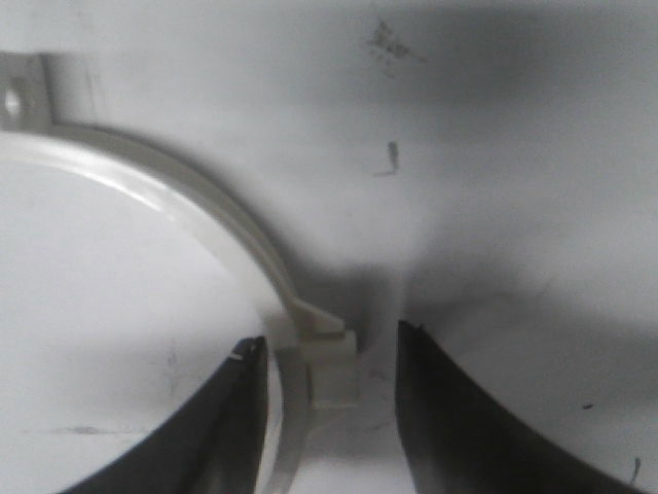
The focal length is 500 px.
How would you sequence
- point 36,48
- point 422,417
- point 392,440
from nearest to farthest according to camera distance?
point 422,417, point 36,48, point 392,440

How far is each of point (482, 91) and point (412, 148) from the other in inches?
0.82

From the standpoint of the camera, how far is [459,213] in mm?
127

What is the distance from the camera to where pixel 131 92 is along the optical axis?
119mm

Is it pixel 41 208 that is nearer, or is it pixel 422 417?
pixel 422 417

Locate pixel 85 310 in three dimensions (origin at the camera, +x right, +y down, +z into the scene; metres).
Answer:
(-0.062, 0.019, 0.131)

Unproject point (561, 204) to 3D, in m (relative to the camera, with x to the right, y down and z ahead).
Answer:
(0.059, -0.008, 0.127)

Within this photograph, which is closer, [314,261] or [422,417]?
[422,417]

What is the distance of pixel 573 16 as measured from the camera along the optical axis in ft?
0.384

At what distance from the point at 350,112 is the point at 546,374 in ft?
0.286

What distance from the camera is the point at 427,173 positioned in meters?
0.125

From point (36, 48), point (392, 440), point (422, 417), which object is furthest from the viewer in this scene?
point (392, 440)

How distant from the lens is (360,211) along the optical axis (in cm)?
12.6

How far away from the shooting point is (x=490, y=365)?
0.449ft

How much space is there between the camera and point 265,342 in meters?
0.113

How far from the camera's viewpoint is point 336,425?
0.141 meters

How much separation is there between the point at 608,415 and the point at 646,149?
0.072 m

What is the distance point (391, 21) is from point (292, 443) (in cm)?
10.3

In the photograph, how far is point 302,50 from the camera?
118mm

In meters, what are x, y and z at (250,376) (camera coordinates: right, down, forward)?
(-0.014, 0.027, 0.096)

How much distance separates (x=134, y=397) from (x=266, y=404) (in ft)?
0.155

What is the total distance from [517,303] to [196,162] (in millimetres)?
89
